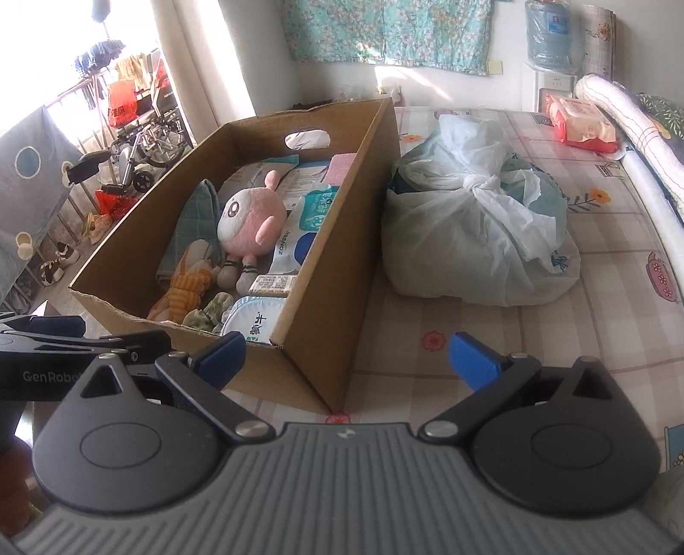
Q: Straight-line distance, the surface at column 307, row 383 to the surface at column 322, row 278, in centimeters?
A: Approx. 7.2 centimeters
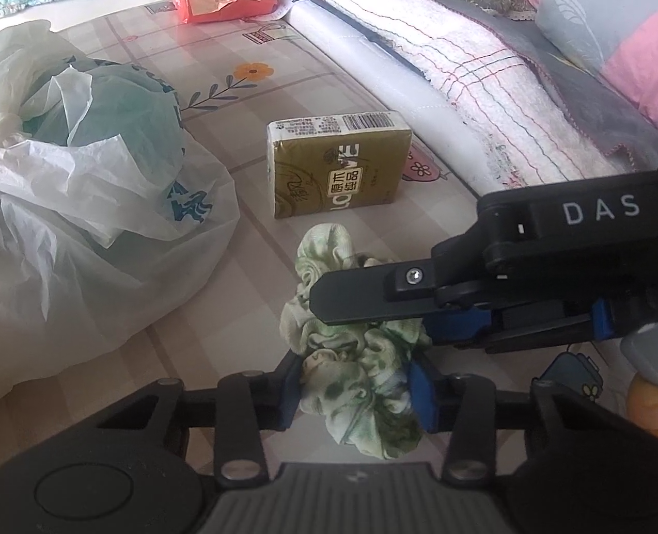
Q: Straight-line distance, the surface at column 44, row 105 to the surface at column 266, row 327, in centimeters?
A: Approx. 15.2 centimeters
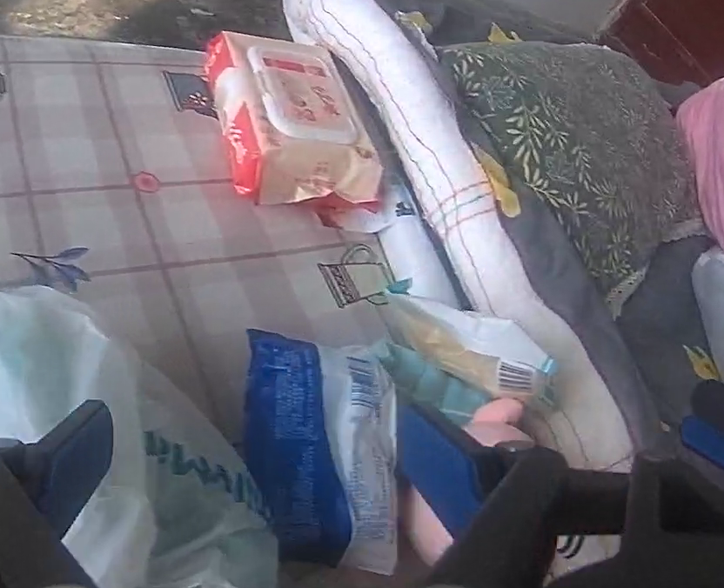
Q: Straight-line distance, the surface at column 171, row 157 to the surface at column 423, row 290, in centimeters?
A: Approx. 21.9 centimeters
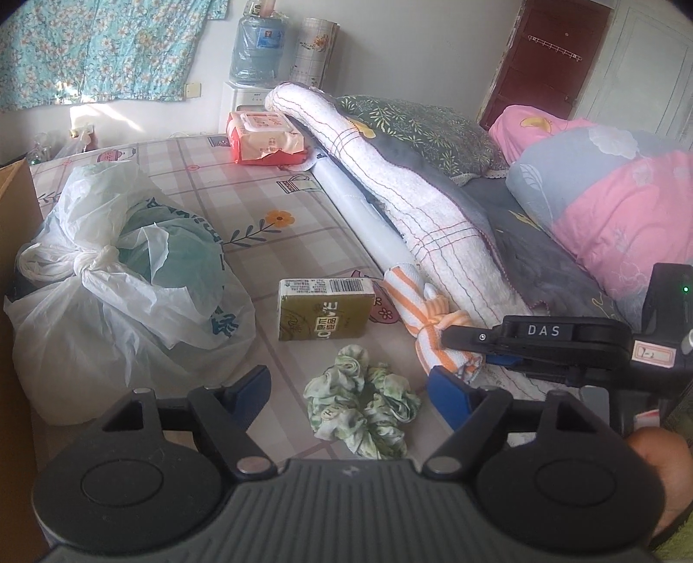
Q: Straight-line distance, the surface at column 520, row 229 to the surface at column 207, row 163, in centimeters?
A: Approx. 51.8 centimeters
